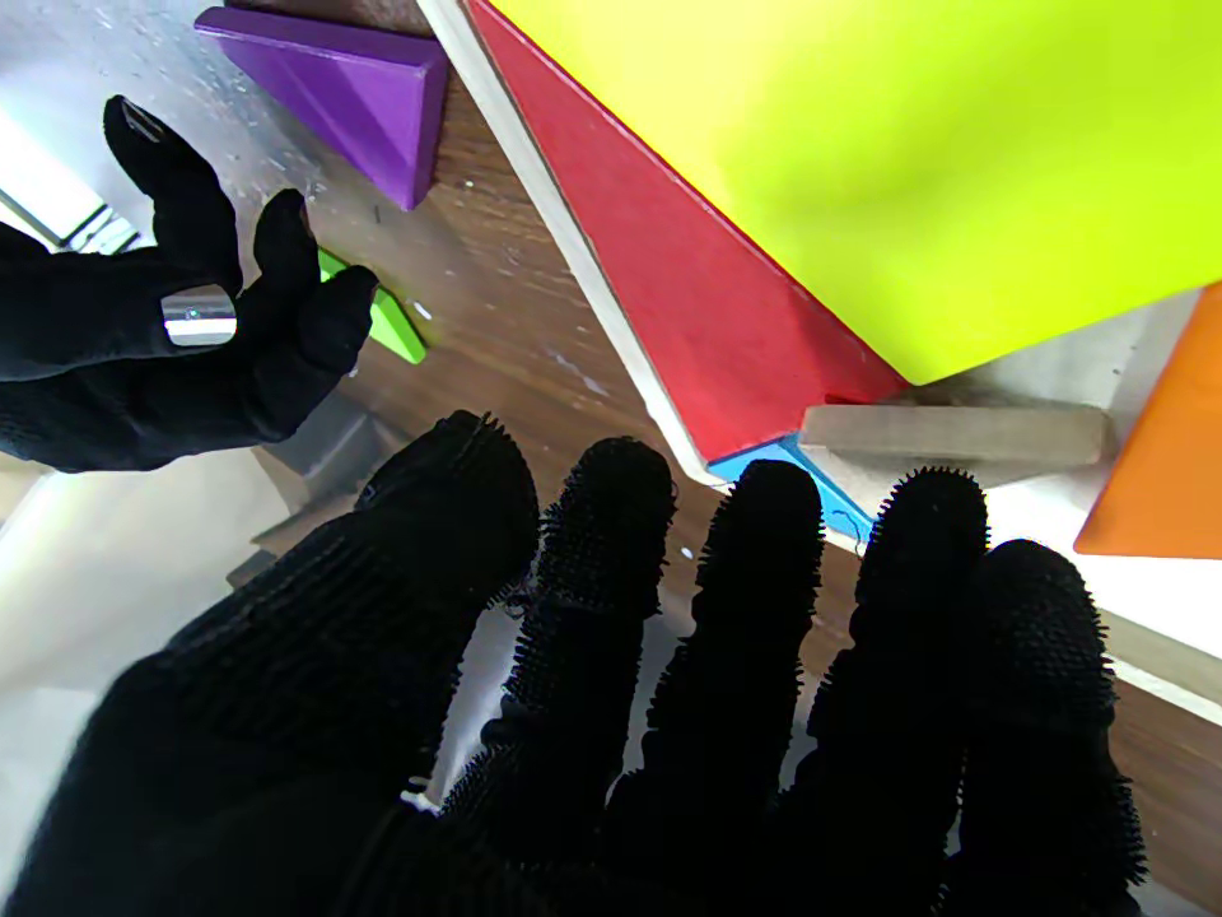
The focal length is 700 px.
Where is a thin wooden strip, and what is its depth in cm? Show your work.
Pixel: (954, 433)
Endpoints: (801, 436), (1108, 436)
Size in the image = 1108 - 801 = 307 px
True size ≈ 5.3 cm
Depth = focal length · true size / size in the image = 700 · 5.3 / 307 = 12.1 cm
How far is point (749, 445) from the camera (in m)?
0.178
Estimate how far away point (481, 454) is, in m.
0.084
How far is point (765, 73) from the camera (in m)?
0.083
